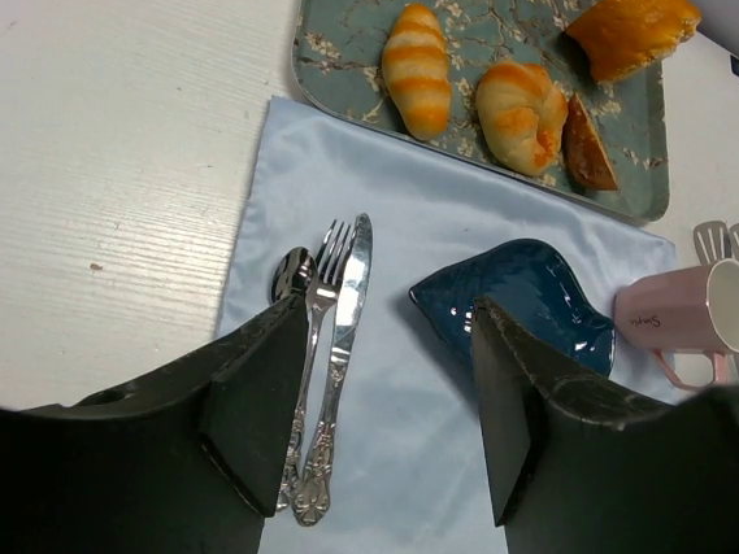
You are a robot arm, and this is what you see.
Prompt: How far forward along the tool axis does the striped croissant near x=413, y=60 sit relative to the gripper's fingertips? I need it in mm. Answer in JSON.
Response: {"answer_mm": 307}

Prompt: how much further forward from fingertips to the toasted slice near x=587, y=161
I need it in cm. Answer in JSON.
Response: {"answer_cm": 31}

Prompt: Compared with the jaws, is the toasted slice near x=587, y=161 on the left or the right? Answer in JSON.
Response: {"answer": "right"}

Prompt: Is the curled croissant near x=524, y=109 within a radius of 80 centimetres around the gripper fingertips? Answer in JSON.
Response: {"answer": true}

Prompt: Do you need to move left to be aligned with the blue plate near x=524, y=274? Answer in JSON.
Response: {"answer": false}

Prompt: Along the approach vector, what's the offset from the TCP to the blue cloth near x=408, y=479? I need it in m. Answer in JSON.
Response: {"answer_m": 0.03}

